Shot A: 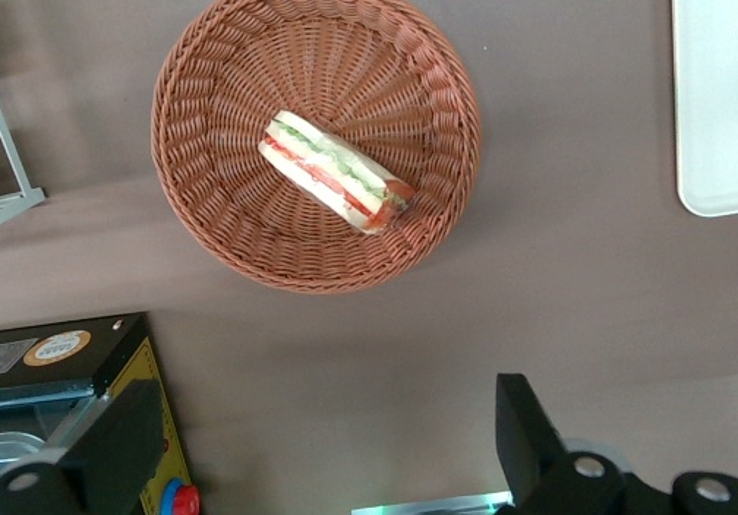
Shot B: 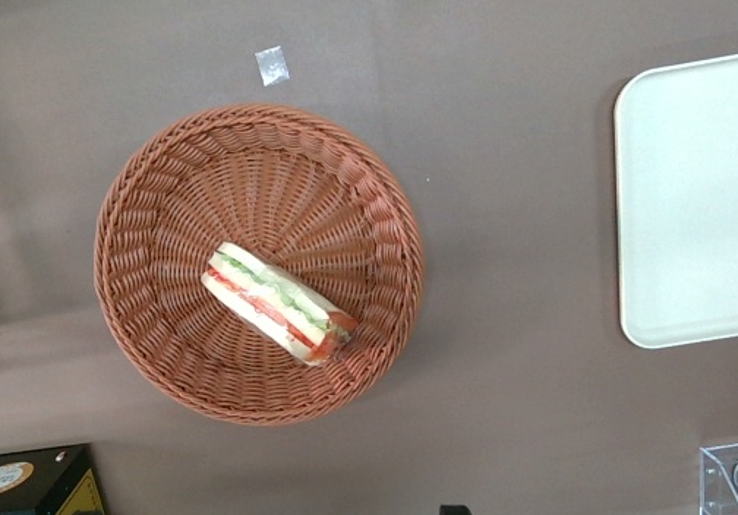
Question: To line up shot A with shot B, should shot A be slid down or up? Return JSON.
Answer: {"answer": "down"}

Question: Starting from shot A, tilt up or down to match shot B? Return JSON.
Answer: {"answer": "up"}

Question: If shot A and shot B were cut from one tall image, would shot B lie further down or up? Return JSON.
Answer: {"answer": "up"}

